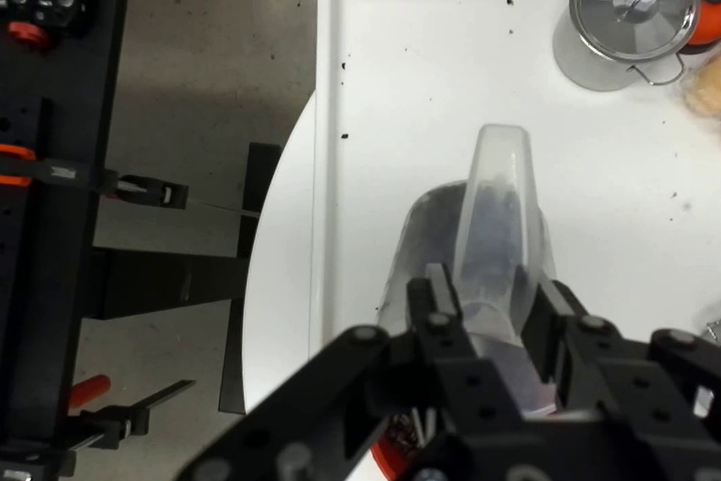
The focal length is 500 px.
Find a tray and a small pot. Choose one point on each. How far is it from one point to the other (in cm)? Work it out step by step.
Tray: pixel (679, 229), depth ≈ 45.0 cm
Small pot: pixel (616, 35), depth ≈ 39.6 cm
Difference across the image ≈ 17.2 cm
Depth difference = 45.0 − 39.6 = 5.4 cm
Total distance = √(difference across the image² + depth difference²) = √(17.2² + 5.4²) = 18.0 cm
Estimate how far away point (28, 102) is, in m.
0.364
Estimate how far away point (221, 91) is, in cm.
120.4
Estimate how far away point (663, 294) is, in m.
0.445
